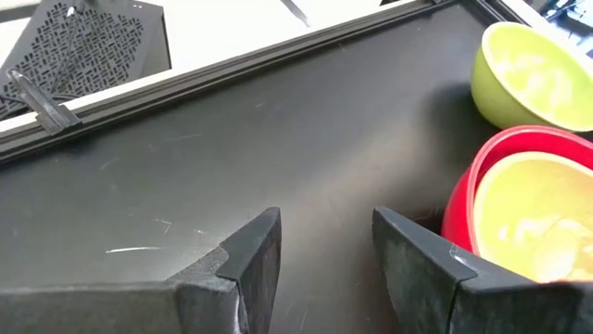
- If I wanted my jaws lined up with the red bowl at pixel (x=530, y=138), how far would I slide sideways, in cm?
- Probably 21.5 cm right.
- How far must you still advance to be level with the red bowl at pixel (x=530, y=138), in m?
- Looks like 0.187 m.
